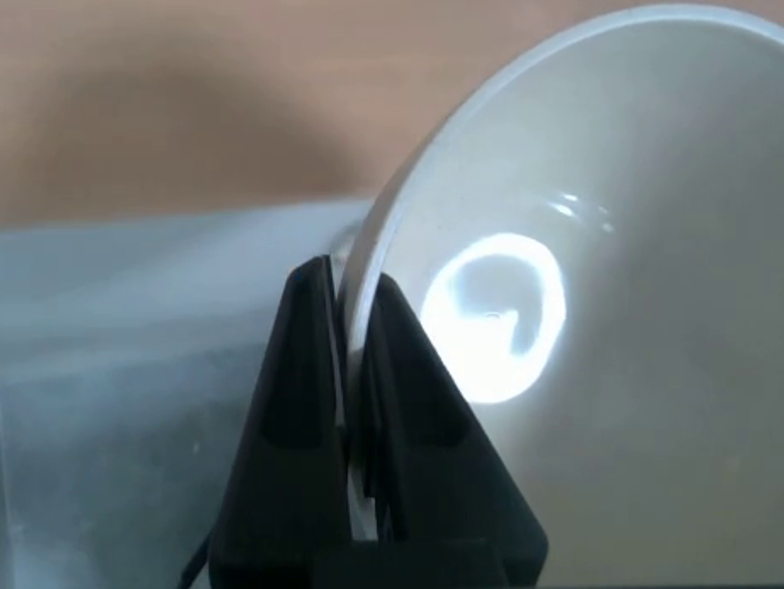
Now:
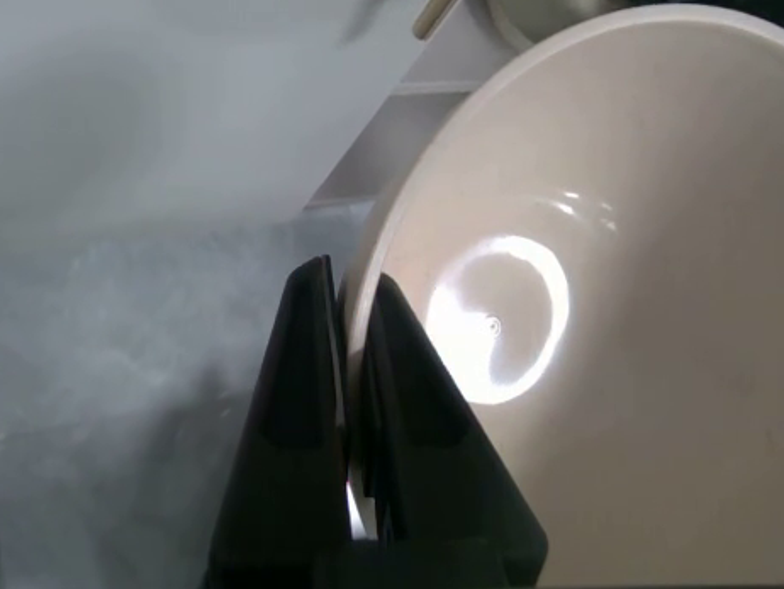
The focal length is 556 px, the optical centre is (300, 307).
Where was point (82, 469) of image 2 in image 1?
[85, 558]
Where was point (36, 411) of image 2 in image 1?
[47, 509]
